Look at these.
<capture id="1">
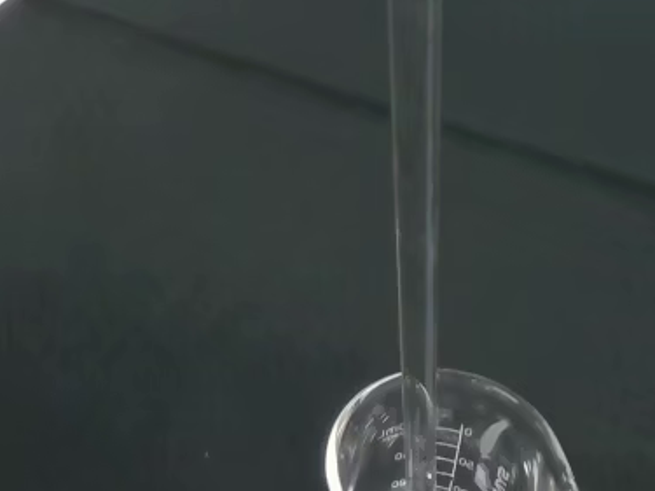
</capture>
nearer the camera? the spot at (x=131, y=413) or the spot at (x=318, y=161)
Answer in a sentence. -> The spot at (x=131, y=413) is nearer the lens.
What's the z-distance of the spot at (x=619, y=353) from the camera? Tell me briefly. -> Estimated at 18.2 inches.
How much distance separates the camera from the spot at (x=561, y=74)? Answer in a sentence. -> The spot at (x=561, y=74) sits about 23.7 inches away.
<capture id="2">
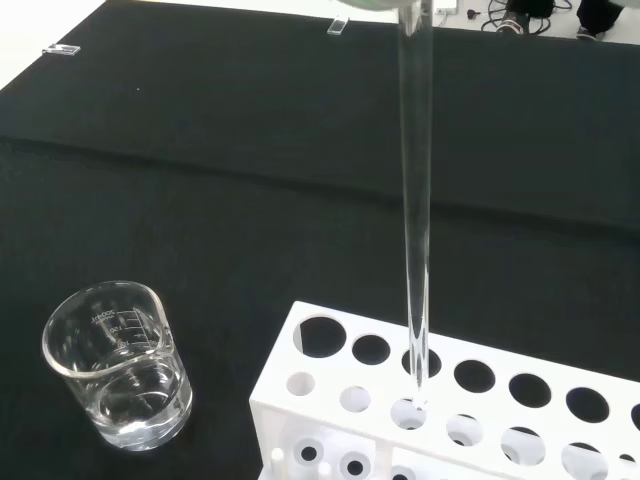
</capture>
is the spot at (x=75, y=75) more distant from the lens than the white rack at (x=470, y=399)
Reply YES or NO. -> YES
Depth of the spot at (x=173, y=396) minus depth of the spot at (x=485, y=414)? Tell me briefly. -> Roughly 2.9 inches.
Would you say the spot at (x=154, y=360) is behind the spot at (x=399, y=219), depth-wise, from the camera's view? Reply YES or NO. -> NO
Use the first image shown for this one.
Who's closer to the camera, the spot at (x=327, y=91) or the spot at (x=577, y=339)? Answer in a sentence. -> That's the spot at (x=577, y=339).
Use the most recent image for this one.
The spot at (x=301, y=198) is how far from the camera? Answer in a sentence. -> I'd say 22.7 inches.
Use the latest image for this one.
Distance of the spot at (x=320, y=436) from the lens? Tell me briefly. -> 15.9 inches.
